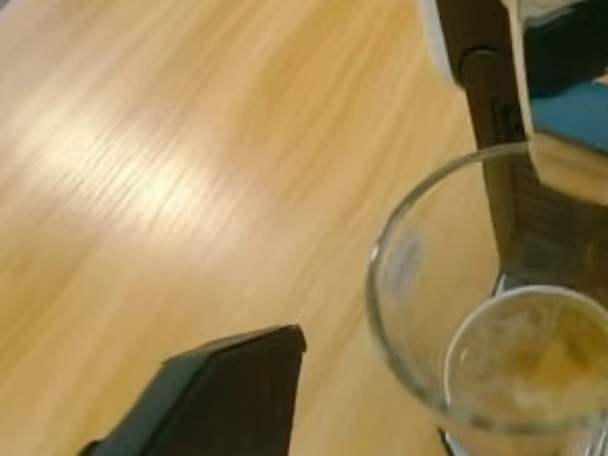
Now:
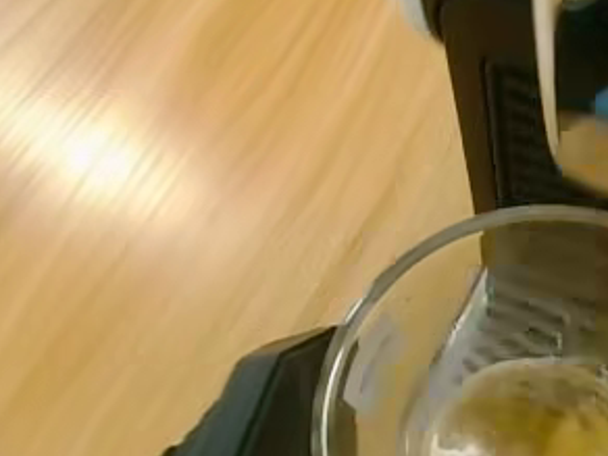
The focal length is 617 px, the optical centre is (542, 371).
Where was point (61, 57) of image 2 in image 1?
[143, 95]
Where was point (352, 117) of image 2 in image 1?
[392, 141]
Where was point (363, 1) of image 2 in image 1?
[399, 41]
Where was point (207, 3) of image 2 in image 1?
[266, 46]
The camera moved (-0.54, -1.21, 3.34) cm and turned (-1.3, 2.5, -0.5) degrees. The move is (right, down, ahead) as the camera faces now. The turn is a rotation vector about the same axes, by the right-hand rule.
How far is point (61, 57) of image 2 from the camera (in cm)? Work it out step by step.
Match in image 1: (143, 95)
Lens distortion: too large to triangulate
Depth by eye ≈ 25.2 cm
